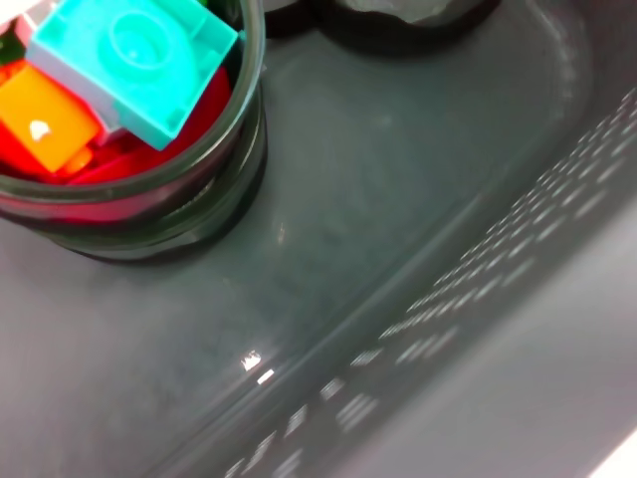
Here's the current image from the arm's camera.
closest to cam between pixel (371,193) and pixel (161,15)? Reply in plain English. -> Going with pixel (161,15).
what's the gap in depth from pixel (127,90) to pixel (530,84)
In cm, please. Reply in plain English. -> 8.3 cm farther.
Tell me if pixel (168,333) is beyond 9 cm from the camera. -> yes
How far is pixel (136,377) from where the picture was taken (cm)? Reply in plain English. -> Looks like 19.0 cm.
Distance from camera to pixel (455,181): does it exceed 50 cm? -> no
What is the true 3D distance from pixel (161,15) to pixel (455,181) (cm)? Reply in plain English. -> It comes to 10.9 cm.
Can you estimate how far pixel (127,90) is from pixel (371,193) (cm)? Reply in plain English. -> My estimate is 9.6 cm.
